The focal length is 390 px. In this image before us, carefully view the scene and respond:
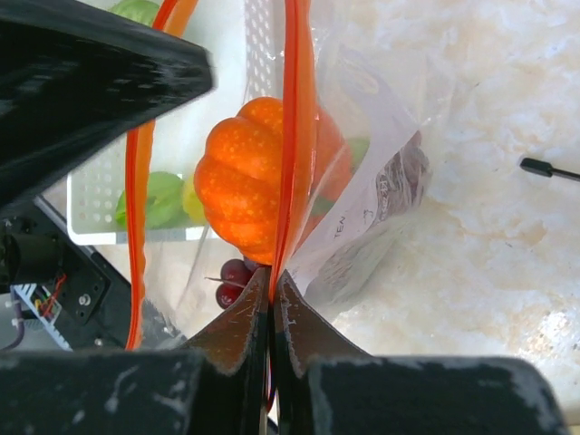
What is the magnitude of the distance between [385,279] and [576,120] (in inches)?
7.66

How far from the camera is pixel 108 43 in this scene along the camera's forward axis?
0.084 m

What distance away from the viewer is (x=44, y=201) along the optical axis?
1.720 feet

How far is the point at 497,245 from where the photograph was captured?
0.319 metres

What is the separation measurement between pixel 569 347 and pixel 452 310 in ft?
0.278

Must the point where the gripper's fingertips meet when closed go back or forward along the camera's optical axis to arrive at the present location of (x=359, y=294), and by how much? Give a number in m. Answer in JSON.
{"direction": "forward", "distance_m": 0.211}

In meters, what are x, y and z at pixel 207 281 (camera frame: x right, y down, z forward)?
(-0.088, 0.069, 0.420)

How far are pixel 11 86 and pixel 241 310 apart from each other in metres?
0.071

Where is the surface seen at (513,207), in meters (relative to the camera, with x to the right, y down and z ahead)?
(0.180, -0.008, 0.316)

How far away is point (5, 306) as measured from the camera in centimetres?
53.6

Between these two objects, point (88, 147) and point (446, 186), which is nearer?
point (88, 147)

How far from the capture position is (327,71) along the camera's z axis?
1.224ft

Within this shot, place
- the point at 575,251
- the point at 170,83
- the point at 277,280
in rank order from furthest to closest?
the point at 575,251 > the point at 277,280 > the point at 170,83

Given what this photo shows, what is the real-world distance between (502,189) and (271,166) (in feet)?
0.766

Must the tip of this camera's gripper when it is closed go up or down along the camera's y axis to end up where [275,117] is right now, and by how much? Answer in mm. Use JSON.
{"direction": "up", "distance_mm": 68}

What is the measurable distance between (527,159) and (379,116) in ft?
0.403

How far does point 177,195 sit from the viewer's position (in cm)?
39.1

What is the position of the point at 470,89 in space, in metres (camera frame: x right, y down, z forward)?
(0.153, -0.109, 0.333)

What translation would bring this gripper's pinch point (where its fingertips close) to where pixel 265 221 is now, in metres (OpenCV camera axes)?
(-0.004, -0.020, 0.025)

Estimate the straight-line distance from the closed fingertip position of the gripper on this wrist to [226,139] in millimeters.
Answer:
68

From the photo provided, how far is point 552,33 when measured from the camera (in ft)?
1.028

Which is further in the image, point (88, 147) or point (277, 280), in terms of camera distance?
point (277, 280)

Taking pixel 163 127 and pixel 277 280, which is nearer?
pixel 277 280

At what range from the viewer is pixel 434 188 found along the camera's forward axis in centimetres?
34.0

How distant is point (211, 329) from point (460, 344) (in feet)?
0.975

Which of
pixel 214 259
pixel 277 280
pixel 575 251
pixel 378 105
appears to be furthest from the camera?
pixel 214 259

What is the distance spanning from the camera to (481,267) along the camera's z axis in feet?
1.058
